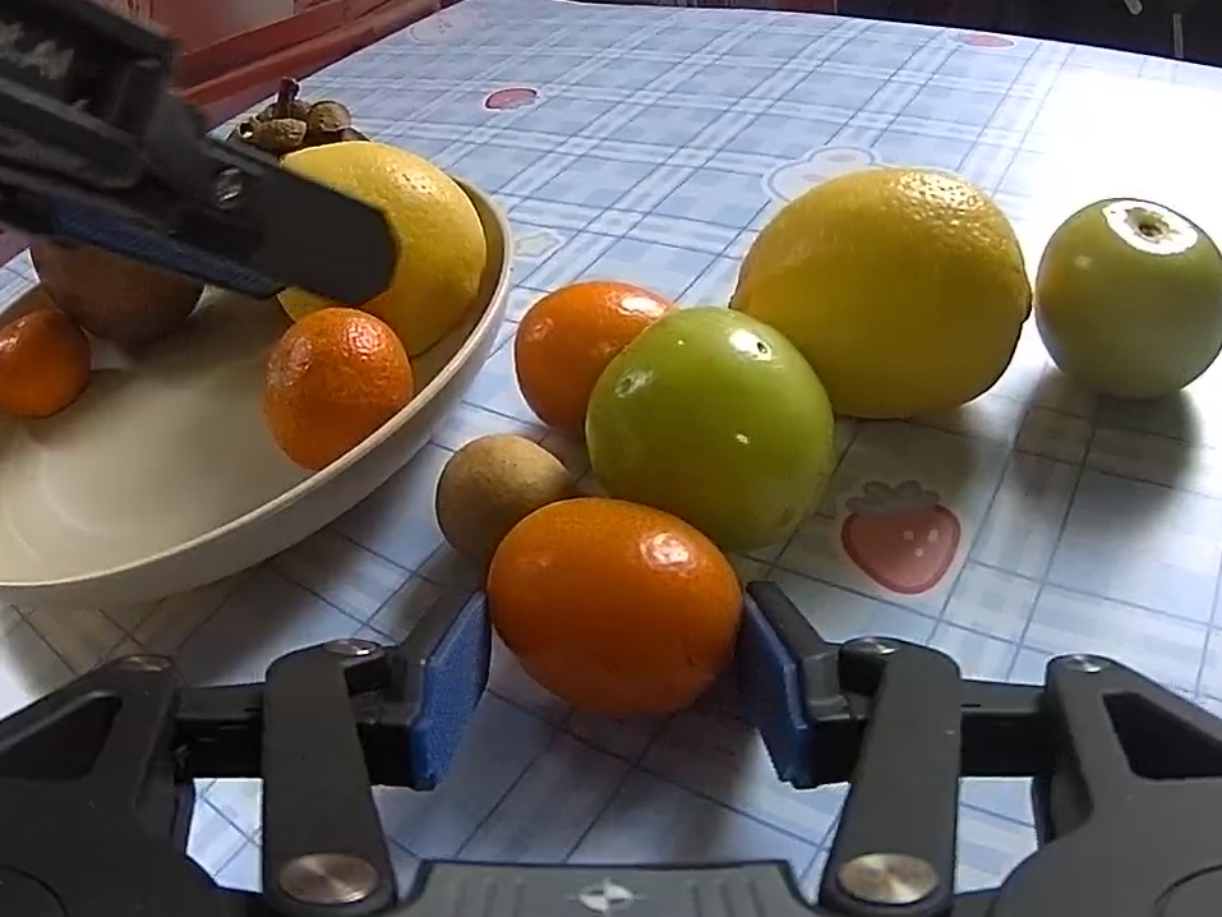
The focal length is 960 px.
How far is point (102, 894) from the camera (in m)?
0.050
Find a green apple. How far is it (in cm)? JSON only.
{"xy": [1134, 296], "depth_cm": 16.7}
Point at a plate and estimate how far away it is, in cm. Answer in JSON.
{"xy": [155, 487], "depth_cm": 22.0}
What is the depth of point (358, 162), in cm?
21.7
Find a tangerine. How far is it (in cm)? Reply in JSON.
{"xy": [616, 602], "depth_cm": 11.9}
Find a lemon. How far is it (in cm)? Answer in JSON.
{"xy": [893, 273], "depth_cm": 17.0}
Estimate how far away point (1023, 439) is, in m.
0.179
